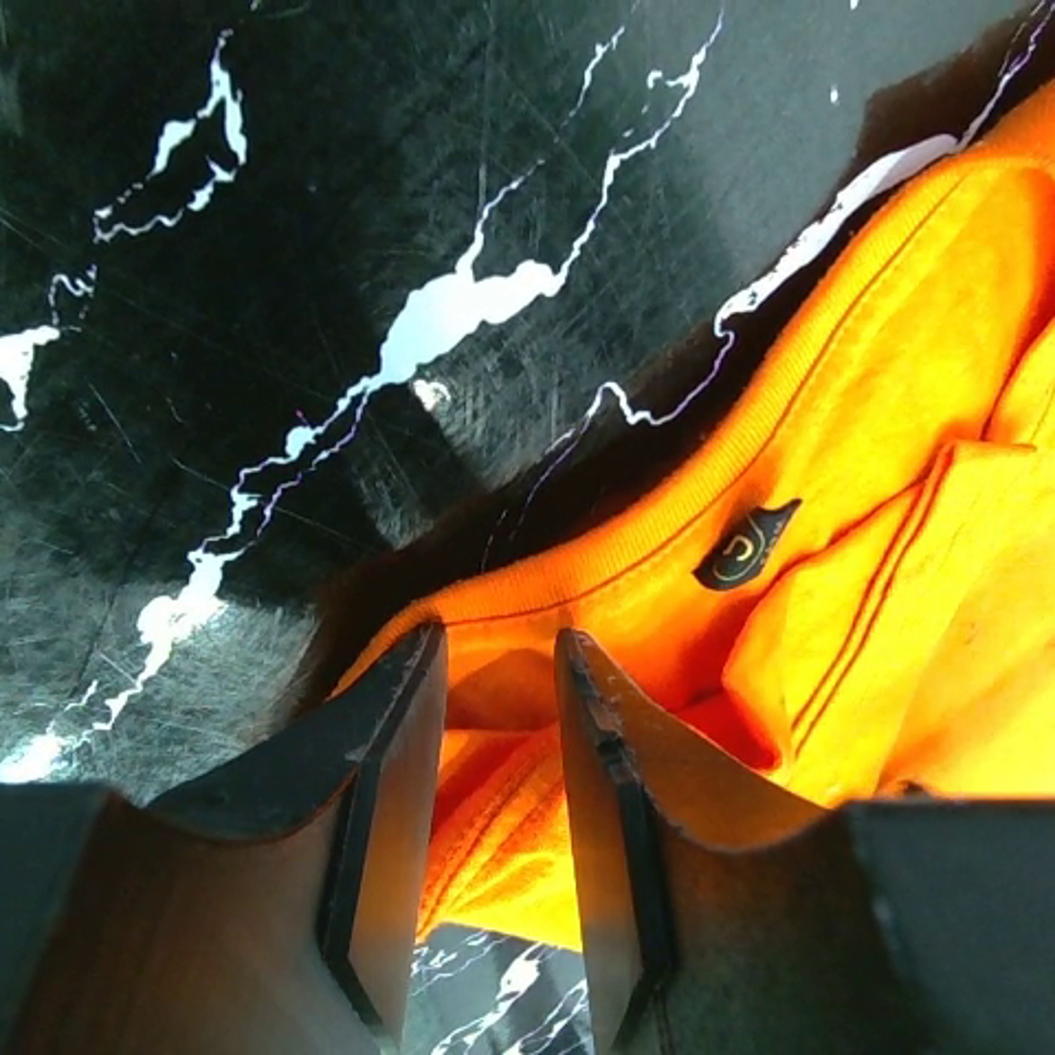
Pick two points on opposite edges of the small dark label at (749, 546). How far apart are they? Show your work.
Actual size ≈ 2.1 cm
Edges: (714, 587), (784, 506)
Apparent size = √((784 − 714)² + (587 − 506)²) = 107 px
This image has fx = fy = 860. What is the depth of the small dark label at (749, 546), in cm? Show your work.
Distance from the camera = focal length × actual size / apparent size = 860 × 2.1 / 107 = 16.9 cm
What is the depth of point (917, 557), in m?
0.19
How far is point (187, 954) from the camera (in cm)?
4.4
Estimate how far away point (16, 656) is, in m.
0.12
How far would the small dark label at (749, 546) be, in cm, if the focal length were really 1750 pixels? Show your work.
Distance from the camera = focal length × actual size / apparent size = 1750 × 2.1 / 107 = 34.3 cm
